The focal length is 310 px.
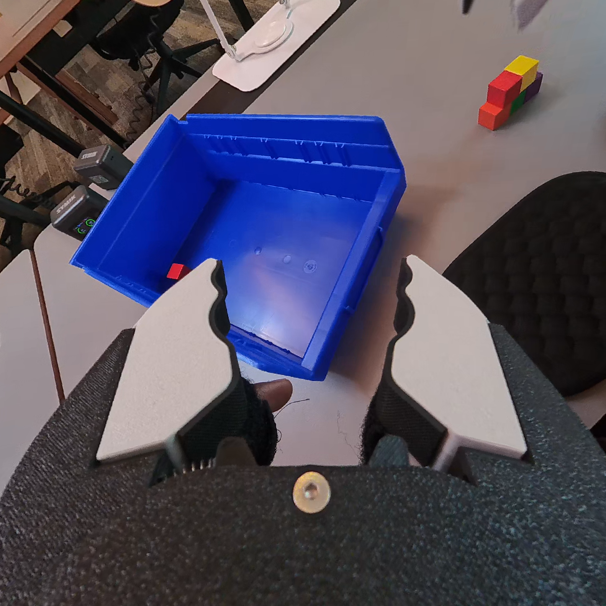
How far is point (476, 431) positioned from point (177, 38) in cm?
334.1

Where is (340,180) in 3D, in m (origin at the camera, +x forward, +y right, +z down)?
(0.318, 0.041, -0.133)

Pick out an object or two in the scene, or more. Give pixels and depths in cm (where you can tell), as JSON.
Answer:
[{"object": "orange cube", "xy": [493, 115], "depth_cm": 28.2}, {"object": "purple cube", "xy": [533, 89], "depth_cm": 28.2}, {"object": "blue bin", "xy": [350, 260], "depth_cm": 26.2}, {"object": "small red cube", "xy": [177, 271]}, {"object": "white document stand", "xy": [275, 37], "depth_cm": 49.9}, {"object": "yellow cube", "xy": [523, 69], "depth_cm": 26.0}]

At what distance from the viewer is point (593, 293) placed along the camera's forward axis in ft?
0.694

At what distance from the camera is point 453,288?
10.1cm

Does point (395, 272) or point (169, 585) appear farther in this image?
point (395, 272)

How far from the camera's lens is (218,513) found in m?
0.051

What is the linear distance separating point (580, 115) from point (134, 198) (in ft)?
1.557

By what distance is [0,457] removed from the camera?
1.433ft

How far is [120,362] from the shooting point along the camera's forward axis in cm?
8.1

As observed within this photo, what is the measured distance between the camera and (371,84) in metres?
0.388

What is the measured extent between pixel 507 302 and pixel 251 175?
0.325 metres

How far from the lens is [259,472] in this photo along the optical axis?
0.181 ft

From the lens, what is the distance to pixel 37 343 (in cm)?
49.2

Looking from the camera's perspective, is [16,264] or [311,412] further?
[16,264]

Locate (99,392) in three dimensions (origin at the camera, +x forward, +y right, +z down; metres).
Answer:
(0.074, -0.046, 0.020)

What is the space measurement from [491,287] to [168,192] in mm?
381
